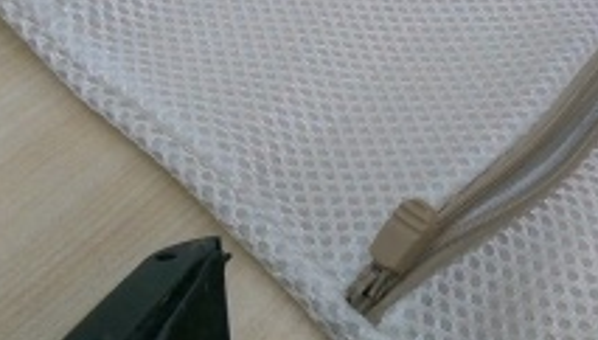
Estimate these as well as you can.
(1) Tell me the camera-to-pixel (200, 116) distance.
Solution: ~0.167 meters.
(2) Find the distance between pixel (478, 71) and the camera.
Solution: ~0.170 meters.
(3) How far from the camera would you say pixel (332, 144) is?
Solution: ~0.160 meters.
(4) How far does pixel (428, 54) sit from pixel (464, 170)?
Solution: ~0.042 meters.
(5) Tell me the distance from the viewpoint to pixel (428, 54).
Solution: ~0.175 meters.
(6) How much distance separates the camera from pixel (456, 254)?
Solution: ~0.135 meters.
